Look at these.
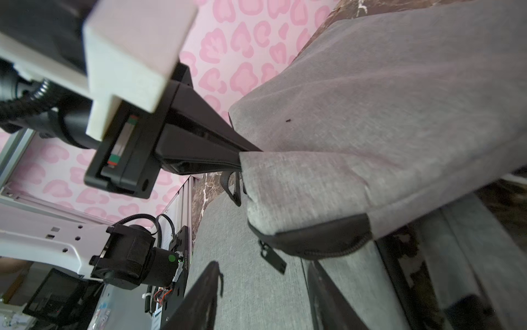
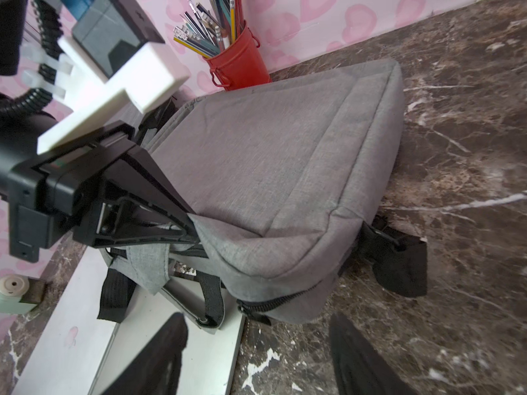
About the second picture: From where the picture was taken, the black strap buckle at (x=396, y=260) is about 156 millimetres away.
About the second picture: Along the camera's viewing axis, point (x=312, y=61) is 442 millimetres out.
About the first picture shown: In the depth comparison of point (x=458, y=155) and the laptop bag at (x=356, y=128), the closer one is point (x=458, y=155).
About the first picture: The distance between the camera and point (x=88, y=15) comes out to 44 millimetres.
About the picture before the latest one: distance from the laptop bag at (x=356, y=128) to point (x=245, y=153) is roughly 86 millimetres
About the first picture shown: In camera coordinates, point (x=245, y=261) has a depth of 228 millimetres.
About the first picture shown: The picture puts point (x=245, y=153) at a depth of 139 millimetres.
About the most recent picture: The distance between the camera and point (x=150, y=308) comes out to 328 millimetres.
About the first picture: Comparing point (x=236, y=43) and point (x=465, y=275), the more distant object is point (x=236, y=43).
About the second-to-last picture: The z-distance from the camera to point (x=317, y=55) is 308 millimetres.
